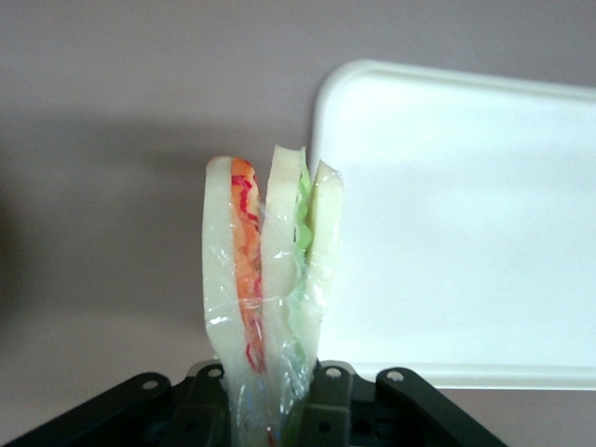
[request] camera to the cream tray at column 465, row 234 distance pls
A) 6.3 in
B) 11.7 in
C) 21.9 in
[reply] B)
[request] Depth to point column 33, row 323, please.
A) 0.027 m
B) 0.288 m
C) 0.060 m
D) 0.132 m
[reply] B)
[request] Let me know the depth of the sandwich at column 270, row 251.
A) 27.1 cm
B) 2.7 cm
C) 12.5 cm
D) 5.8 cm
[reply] C)
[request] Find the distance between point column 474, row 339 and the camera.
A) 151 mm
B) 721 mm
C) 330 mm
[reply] C)
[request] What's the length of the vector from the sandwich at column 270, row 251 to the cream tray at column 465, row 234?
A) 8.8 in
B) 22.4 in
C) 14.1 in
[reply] A)
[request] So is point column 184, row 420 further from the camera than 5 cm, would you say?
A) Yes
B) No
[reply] A)
